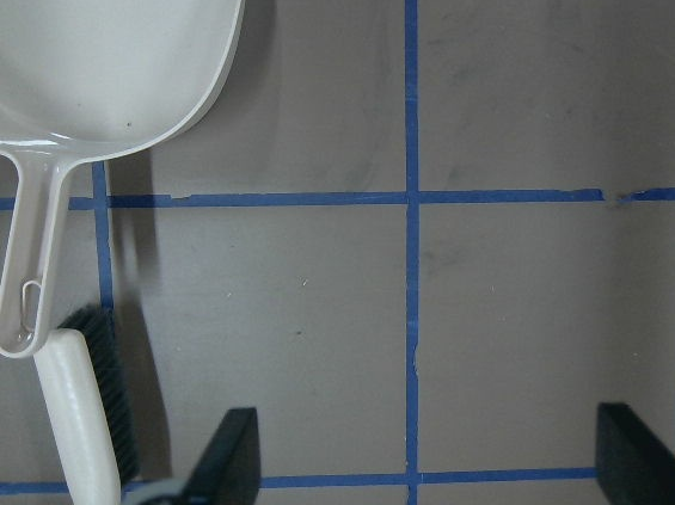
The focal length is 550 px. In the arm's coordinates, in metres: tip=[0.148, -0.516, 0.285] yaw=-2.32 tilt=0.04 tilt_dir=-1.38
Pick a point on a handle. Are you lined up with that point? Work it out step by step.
Handle: pixel (43, 173)
Where the gripper would land: (391, 269)
Error right in the image ≈ -0.238 m
Error up in the image ≈ 0.082 m
Image right, in the arm's axes = (cos(yaw), sin(yaw)) = (cos(-2.32), sin(-2.32)) = (-0.681, -0.732)
Image up, in the arm's axes = (-sin(yaw), cos(yaw)) = (0.732, -0.681)
Move = error right * image right + error up * image up = -0.238 * (-0.681, -0.732) + 0.082 * (0.732, -0.681) = (0.222, 0.118) m
Goal = tip + move = (0.148, -0.516) + (0.222, 0.118) = (0.370, -0.398) m
Distance to move = sqrt(0.222^2 + 0.118^2) = 0.251 m
Lined up (within 0.02 m)? 0.251 >= 0.02, so no
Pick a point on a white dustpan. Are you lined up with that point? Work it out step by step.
White dustpan: pixel (121, 30)
Where the gripper would land: (391, 269)
Error right in the image ≈ -0.203 m
Error up in the image ≈ 0.191 m
Image right, in the arm's axes = (cos(yaw), sin(yaw)) = (cos(-2.32), sin(-2.32)) = (-0.681, -0.732)
Image up, in the arm's axes = (-sin(yaw), cos(yaw)) = (0.732, -0.681)
Move = error right * image right + error up * image up = -0.203 * (-0.681, -0.732) + 0.191 * (0.732, -0.681) = (0.278, 0.019) m
Goal = tip + move = (0.148, -0.516) + (0.278, 0.019) = (0.426, -0.497) m
Distance to move = sqrt(0.278^2 + 0.019^2) = 0.279 m
Lined up (within 0.02 m)? 0.279 >= 0.02, so no
